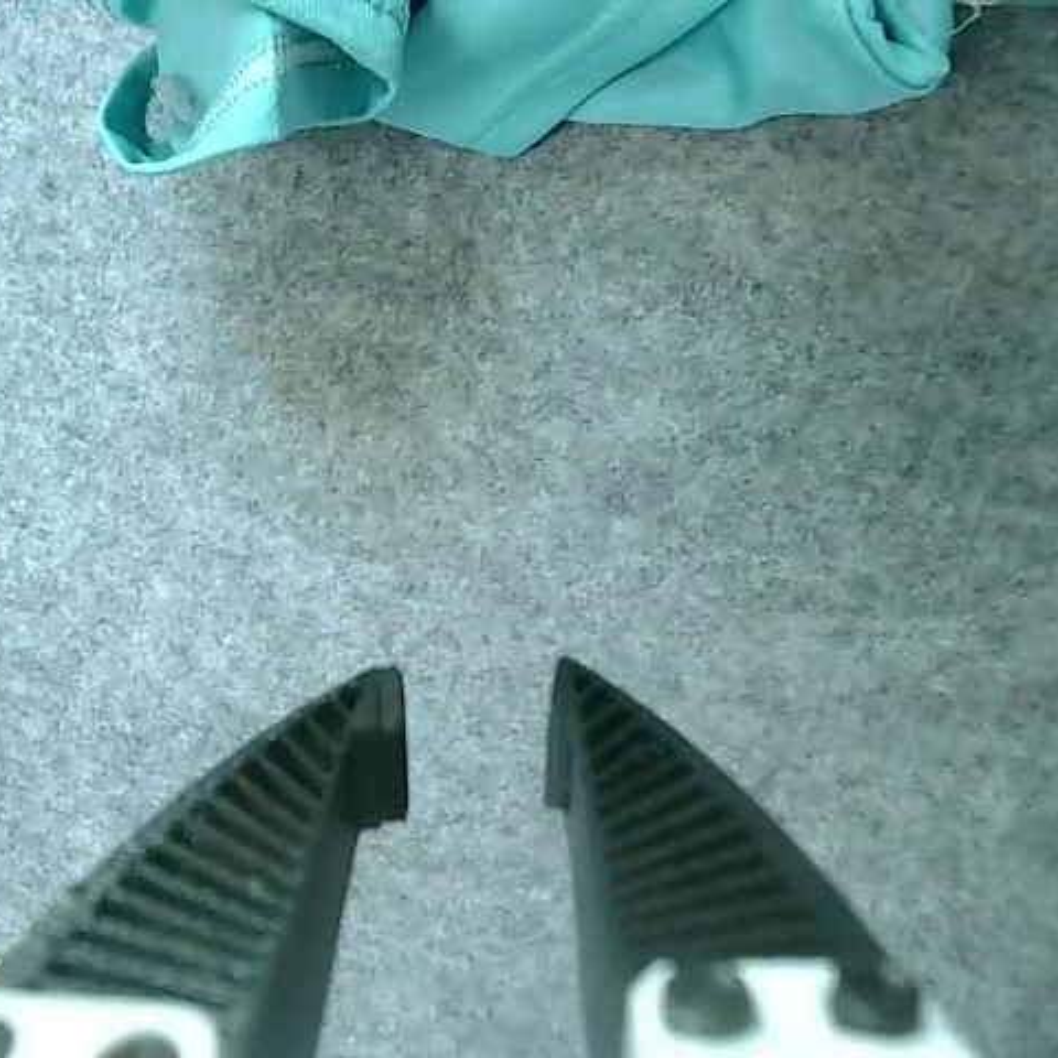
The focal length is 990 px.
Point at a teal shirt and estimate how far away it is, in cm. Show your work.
Location: (530, 54)
Edges: (113, 87), (935, 87)
Size in pixels = 935 − 113 = 822 px
Real size ≈ 16.9 cm
Distance from the camera = focal length × real size / size in pixels = 990 × 16.9 / 822 = 20.4 cm
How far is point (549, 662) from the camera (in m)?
0.263
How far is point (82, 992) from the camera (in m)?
0.079
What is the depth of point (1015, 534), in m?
0.238
